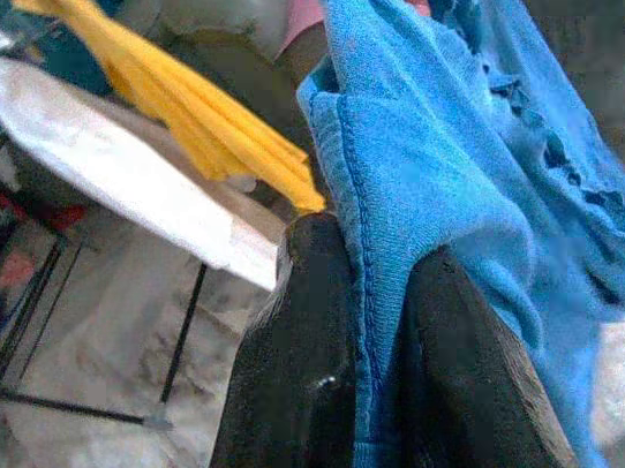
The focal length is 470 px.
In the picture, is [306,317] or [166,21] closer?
[306,317]

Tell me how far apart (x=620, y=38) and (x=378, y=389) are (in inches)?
30.95

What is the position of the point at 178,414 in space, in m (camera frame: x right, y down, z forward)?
(-0.302, 0.406, 1.080)

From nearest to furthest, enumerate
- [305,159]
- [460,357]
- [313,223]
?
[460,357] → [313,223] → [305,159]

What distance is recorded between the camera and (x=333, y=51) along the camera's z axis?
0.095 m

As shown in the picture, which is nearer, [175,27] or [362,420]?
[362,420]

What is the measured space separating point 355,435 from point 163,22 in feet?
3.200

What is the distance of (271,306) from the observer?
6.6cm

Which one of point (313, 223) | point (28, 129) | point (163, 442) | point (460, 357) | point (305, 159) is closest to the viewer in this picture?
point (460, 357)

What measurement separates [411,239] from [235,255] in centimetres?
68.8

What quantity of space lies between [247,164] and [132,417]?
639 millimetres

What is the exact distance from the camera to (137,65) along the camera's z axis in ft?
2.190

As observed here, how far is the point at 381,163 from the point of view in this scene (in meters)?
0.078

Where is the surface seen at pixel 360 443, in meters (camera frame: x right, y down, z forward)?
(0.007, 0.030, 0.067)

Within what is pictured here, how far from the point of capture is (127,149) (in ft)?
1.987

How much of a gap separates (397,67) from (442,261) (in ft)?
0.145

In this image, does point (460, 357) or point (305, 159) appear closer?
point (460, 357)

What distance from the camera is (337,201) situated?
7.9 centimetres

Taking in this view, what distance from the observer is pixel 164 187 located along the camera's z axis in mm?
644

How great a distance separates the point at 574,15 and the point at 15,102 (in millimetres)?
725

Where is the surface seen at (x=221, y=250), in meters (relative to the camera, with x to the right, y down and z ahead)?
(-0.137, 0.025, 0.720)

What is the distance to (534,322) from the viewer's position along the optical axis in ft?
0.356

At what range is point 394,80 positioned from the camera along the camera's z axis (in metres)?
0.092
